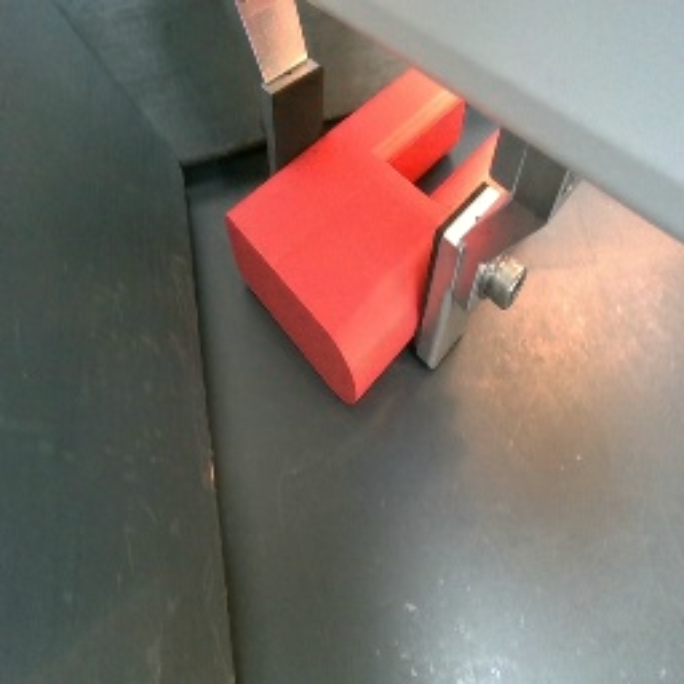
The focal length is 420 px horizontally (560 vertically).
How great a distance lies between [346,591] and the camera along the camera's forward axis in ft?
0.347

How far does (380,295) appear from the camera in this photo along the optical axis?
13.0cm

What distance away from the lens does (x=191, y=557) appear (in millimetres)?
97

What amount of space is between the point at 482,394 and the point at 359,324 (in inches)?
1.64

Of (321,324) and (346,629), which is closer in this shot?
(346,629)

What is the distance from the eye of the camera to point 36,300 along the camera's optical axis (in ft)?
0.315

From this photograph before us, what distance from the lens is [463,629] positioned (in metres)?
0.101

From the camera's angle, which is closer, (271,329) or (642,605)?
(642,605)

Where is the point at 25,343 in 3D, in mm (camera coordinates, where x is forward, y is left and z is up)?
(90, 67, 0)

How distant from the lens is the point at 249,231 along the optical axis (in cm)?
14.2

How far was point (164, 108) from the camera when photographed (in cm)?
16.8

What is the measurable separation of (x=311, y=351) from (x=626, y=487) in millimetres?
95

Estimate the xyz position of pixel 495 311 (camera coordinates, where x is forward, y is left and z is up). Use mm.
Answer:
(144, -56, 9)

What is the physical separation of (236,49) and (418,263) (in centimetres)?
10.3

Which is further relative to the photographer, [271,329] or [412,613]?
[271,329]

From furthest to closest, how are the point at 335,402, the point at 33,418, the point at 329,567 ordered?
the point at 335,402 → the point at 329,567 → the point at 33,418

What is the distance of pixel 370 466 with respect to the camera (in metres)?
0.120

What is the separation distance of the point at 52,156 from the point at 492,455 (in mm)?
143

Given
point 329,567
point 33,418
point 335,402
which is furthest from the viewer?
point 335,402

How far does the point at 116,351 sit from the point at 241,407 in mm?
38

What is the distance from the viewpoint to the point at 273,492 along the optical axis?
118mm

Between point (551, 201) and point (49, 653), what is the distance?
0.403ft

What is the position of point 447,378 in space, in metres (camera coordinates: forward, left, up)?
(0.133, -0.036, -0.008)
